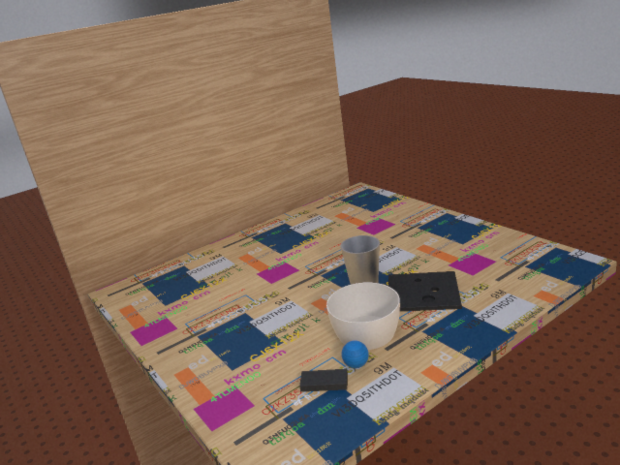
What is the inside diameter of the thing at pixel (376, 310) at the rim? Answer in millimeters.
119 millimeters
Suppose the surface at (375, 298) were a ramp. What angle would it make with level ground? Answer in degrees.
79°
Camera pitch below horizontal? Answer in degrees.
25°
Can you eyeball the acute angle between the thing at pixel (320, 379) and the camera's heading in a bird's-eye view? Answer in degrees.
82°
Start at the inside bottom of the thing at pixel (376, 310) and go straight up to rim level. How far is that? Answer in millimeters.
61 millimeters
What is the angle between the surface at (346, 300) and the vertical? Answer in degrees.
9°
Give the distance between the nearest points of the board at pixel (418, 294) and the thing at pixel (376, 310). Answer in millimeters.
19 millimeters
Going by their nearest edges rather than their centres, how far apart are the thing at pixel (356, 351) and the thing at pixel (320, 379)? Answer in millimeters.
6 millimeters
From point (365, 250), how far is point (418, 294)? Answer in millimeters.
138 millimeters
